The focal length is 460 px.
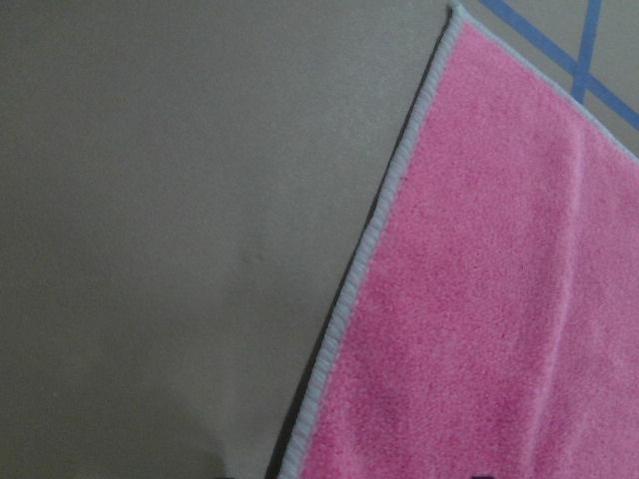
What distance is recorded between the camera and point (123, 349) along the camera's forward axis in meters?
0.14

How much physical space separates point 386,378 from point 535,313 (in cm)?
8.2

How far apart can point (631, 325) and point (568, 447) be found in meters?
0.08

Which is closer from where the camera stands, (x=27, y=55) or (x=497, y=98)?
(x=27, y=55)

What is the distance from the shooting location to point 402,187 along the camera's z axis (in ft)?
0.62

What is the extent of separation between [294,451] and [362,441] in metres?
0.03

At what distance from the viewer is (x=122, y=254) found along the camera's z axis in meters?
0.14

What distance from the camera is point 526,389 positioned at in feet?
0.66

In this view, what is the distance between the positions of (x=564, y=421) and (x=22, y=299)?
221mm

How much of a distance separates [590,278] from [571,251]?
0.02 m

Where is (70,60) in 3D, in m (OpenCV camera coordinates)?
(-0.078, -0.057, 0.145)

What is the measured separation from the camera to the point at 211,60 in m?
0.16

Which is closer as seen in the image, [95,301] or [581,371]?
[95,301]

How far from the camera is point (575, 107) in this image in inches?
9.51

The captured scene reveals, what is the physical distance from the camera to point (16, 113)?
0.448ft

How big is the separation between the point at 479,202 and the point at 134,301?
147 mm

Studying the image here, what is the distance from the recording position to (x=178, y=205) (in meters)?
0.15

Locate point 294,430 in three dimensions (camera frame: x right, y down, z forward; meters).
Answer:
(-0.009, 0.065, 0.160)

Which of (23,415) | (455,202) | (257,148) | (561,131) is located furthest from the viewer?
(561,131)

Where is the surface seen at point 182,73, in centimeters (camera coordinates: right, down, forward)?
(-4.7, -5.8, 15.9)

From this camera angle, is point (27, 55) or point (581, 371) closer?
point (27, 55)

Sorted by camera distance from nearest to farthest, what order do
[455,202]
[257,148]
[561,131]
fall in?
[257,148] < [455,202] < [561,131]

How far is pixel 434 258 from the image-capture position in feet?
0.62
